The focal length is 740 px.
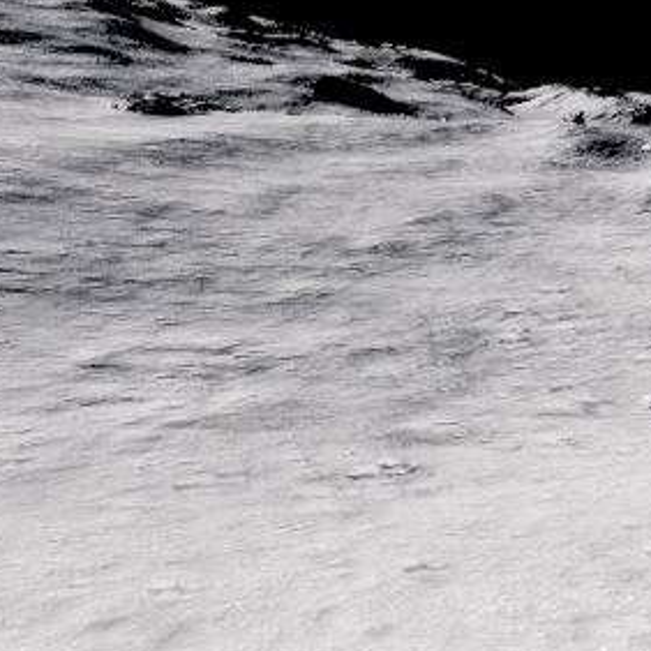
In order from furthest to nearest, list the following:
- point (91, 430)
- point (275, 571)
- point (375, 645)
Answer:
point (91, 430) → point (275, 571) → point (375, 645)

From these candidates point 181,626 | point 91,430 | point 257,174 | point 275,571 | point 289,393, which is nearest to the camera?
point 181,626

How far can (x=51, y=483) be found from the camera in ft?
60.3

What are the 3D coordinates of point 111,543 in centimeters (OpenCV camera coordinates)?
(-392, 419, 1500)

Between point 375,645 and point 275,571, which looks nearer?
point 375,645

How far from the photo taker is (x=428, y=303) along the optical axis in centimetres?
3943

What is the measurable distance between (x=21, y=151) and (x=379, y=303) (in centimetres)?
3880

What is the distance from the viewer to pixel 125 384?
26286 millimetres

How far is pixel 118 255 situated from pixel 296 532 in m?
28.8

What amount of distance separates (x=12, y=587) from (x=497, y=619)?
807 cm

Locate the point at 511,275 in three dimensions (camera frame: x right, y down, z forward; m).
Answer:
(11.67, -3.09, 44.62)

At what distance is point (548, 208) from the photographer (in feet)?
216

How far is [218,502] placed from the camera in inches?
672

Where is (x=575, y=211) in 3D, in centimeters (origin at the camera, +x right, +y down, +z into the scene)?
(2335, -1064, 6576)

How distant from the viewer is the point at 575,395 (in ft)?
89.6

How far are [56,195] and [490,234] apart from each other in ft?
96.3

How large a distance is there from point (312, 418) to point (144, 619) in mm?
12087

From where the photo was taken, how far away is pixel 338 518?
52.8ft

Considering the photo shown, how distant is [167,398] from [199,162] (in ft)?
173

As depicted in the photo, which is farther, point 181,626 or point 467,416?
point 467,416

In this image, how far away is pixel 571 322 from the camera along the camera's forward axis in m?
37.0

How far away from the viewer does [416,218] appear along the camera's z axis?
191ft

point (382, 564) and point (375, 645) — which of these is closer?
point (375, 645)
